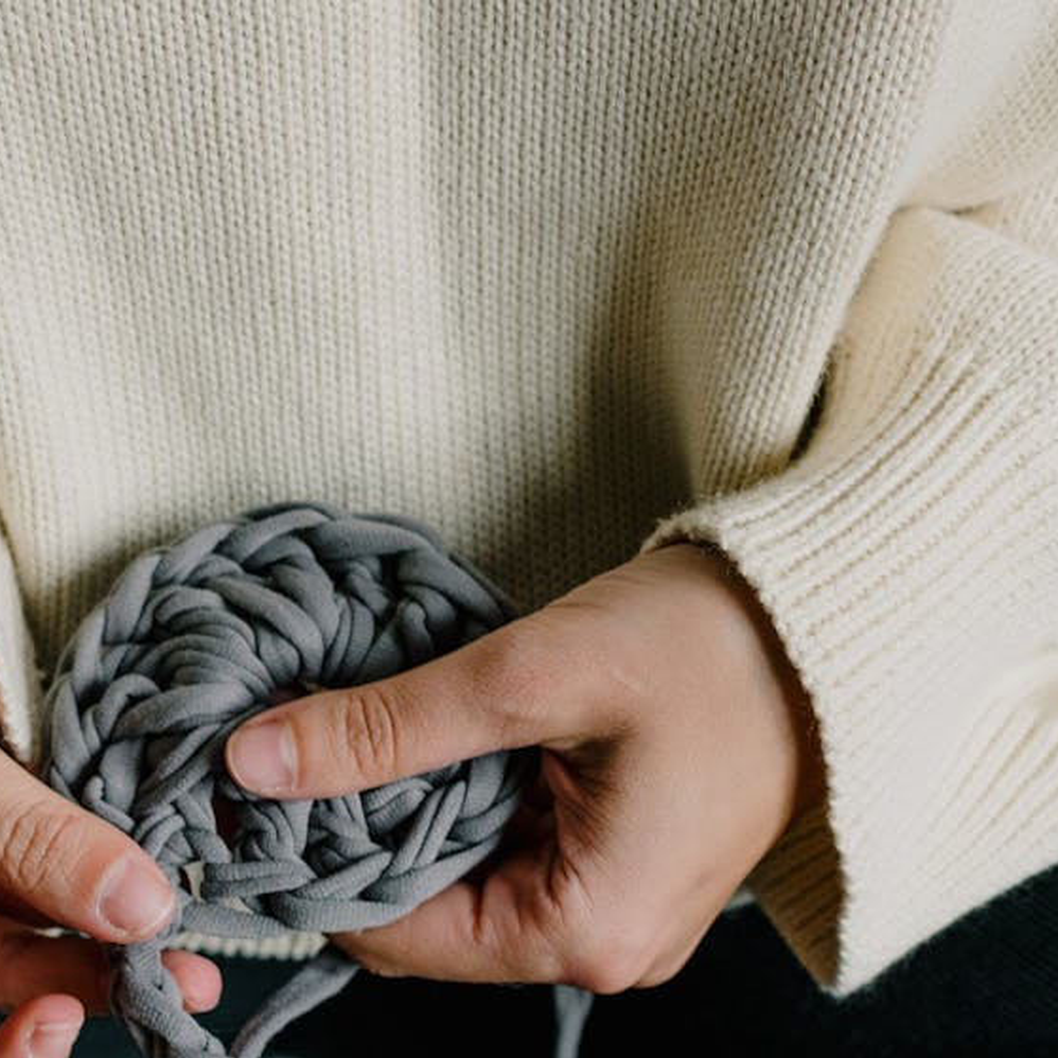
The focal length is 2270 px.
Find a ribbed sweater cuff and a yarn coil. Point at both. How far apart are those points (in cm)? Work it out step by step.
Ribbed sweater cuff: pixel (916, 655), depth ≈ 42.1 cm
Yarn coil: pixel (229, 835), depth ≈ 43.2 cm
Gap in the image plane ≈ 13.2 cm
Depth gap = 43.2 - 42.1 = 1.1 cm
Distance = sqrt(gap in the image plane^2 + depth gap^2) = sqrt(13.2^2 + 1.1^2) = 13.2 cm
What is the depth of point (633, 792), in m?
0.421
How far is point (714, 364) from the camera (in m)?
0.446
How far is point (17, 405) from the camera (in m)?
0.463
